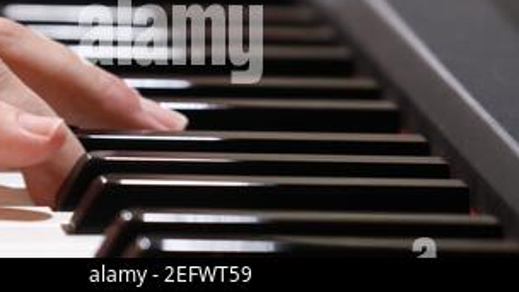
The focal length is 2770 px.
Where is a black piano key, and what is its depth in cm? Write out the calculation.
Pixel: (289, 224)
Endpoints: (108, 227), (497, 224)
Size in the image = sqrt((497 - 108)**2 + (227 - 224)**2) = 389 px
Real size ~ 8.6 cm
Distance from the camera = focal length * real size / size in the image = 2770 * 8.6 / 389 = 61.2 cm
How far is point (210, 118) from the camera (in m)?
0.686
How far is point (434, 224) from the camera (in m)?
0.613
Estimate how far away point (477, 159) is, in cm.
63.9
